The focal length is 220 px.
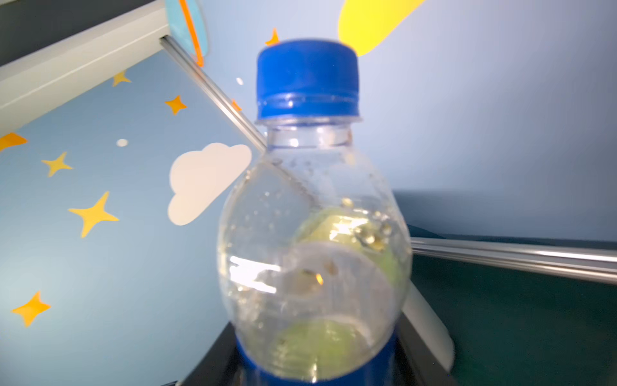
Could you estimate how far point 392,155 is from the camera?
453 mm

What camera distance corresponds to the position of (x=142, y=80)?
0.634 metres

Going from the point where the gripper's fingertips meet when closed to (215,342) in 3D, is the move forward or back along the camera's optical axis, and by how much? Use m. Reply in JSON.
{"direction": "back", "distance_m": 0.029}

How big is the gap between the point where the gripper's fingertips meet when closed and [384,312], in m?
0.036

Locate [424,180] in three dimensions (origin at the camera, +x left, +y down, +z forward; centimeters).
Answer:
(-23.6, 0.8, 45.0)

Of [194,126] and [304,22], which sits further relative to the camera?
[194,126]

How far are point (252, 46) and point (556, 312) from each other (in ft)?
2.355

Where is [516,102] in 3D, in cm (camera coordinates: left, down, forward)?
(-25.8, -8.6, 27.0)

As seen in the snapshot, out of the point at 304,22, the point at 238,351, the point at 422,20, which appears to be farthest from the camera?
the point at 304,22

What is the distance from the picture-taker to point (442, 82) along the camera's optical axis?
0.991ft

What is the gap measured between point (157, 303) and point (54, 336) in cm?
19.0

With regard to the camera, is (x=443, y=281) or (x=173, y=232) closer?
(x=443, y=281)

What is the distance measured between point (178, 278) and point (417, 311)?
0.598m

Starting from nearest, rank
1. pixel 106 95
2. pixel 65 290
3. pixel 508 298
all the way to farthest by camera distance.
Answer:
pixel 508 298
pixel 65 290
pixel 106 95

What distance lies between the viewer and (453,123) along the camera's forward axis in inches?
13.09

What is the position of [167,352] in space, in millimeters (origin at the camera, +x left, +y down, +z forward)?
(373, 433, 569)

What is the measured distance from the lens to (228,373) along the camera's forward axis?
0.062 m

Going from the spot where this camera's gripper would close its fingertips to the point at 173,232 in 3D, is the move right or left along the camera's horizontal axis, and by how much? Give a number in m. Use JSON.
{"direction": "left", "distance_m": 0.385}

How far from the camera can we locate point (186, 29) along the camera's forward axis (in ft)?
1.918

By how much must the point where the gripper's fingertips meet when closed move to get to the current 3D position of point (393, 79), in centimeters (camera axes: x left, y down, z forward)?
(-13.1, -19.2, 24.5)

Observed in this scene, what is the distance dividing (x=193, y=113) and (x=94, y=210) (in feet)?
1.138

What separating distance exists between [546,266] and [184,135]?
33.68 inches

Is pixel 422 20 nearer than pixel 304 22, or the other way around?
pixel 422 20

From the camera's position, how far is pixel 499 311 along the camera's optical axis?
405mm

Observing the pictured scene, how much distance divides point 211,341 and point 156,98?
2.219 ft

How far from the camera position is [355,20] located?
31.1 centimetres

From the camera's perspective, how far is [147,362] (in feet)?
1.802
